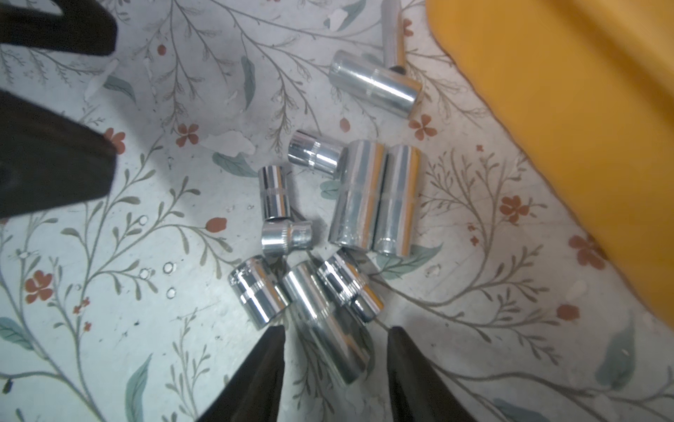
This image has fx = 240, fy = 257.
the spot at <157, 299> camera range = 119 millimetres.
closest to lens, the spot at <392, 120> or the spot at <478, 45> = The spot at <478, 45>.
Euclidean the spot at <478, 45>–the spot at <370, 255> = 103 millimetres.
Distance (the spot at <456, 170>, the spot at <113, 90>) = 212 millimetres.
